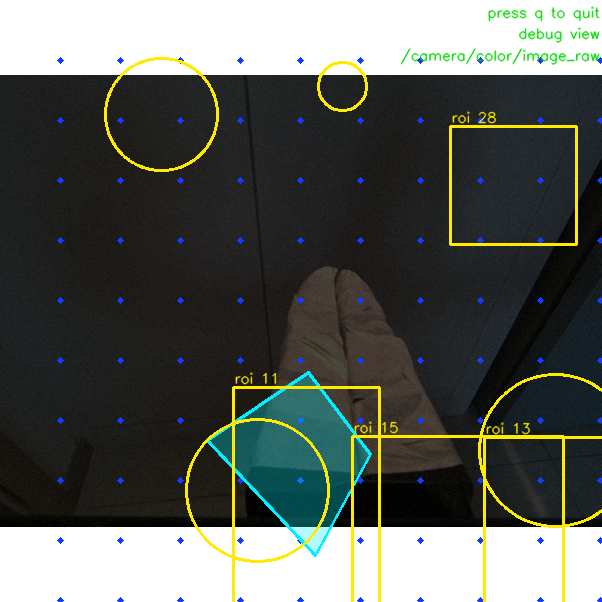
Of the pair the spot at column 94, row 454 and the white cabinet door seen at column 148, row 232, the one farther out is the spot at column 94, row 454.
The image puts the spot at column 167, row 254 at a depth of 25.9 in.
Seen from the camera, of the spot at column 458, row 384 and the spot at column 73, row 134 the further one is the spot at column 458, row 384.
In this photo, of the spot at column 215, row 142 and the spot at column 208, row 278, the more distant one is the spot at column 208, row 278.
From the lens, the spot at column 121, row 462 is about 42.1 in away.
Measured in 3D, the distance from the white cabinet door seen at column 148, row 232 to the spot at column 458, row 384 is 33.3 in.
